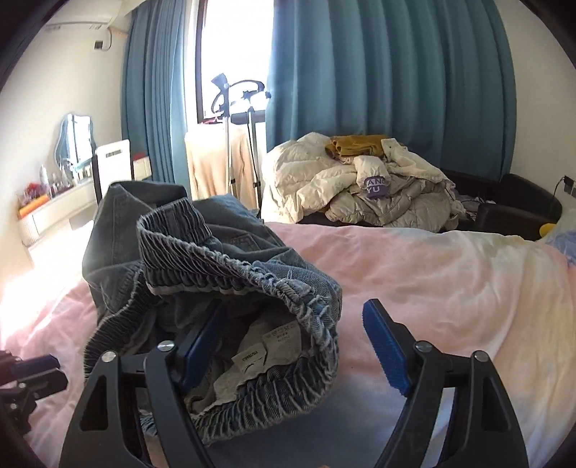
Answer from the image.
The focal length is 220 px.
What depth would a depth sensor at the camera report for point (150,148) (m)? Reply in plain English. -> The estimated depth of point (150,148) from the camera is 1.415 m.
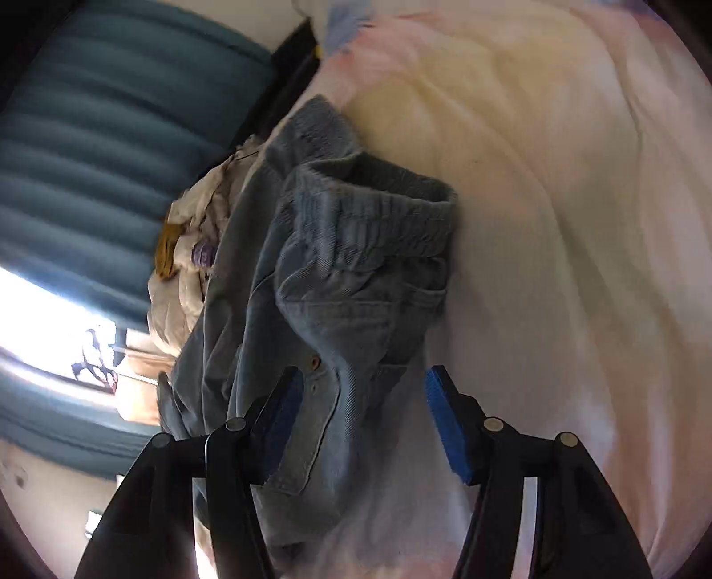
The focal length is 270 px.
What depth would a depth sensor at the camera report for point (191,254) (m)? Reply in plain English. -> The estimated depth of point (191,254) from the camera is 0.815 m.
